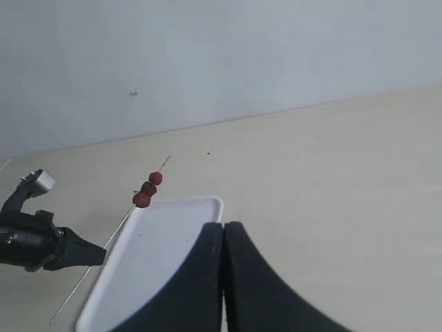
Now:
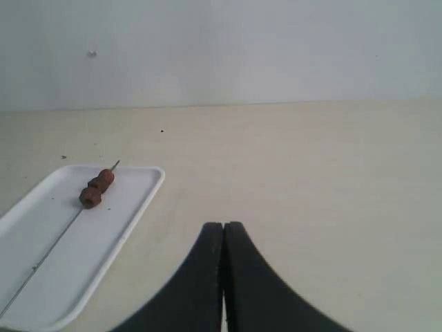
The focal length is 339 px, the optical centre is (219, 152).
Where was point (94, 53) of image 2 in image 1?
[135, 92]
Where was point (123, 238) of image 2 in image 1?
hidden
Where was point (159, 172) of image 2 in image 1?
[217, 201]
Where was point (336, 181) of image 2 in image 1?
[368, 191]
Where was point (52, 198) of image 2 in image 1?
[140, 236]
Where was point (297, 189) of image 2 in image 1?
[335, 204]
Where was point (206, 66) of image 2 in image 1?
[235, 86]
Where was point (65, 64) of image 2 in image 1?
[112, 105]
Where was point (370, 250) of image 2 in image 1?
[402, 259]
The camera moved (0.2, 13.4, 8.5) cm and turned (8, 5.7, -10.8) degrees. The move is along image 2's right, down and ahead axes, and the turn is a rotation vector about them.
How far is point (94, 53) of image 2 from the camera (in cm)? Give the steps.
In image 1: (135, 92)
Lens distortion: small
Without the rotation = (135, 92) rotated by (-8, -5.7, 10.8) degrees = (109, 121)
Disparity in y = 121 - 53 = 68 px
Pixels from centre = 121 - 152 = -31 px
Depth = (focal length * move down - pixels from centre * move ahead) / disparity = (339 * 13.4 - (-31) * 8.5) / 68 = (4542.6 - (-263.5)) / 68 = 4806.1 / 68 = 70.7 cm
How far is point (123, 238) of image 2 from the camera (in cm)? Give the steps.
In image 1: hidden, so can't triangulate
Depth ≈ 39.3 cm
